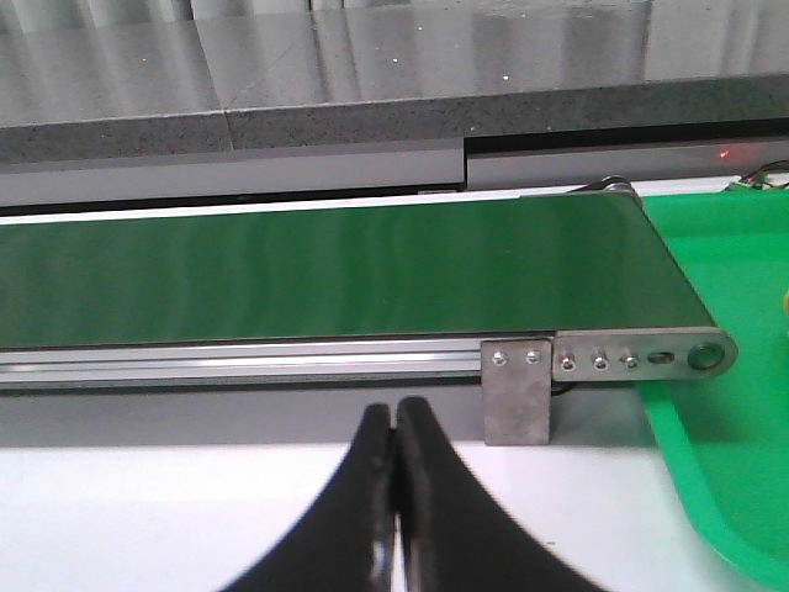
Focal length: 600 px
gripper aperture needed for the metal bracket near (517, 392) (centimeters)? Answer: 3.4 cm
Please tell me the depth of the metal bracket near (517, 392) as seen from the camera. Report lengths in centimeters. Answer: 30.5 cm
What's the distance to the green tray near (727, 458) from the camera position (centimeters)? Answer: 29.9 cm
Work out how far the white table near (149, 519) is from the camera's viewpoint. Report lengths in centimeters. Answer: 31.2 cm
